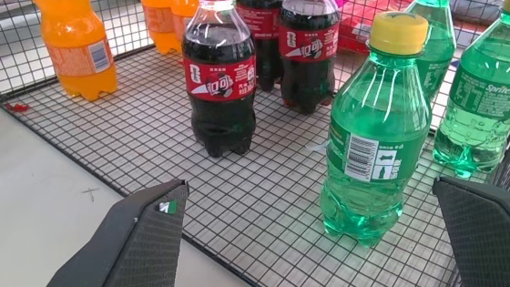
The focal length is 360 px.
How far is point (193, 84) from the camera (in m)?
0.30
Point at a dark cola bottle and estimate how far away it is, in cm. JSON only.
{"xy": [221, 65], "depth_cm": 28.8}
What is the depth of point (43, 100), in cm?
41.4
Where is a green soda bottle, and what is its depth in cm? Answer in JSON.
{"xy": [375, 129], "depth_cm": 20.9}
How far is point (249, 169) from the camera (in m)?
0.34
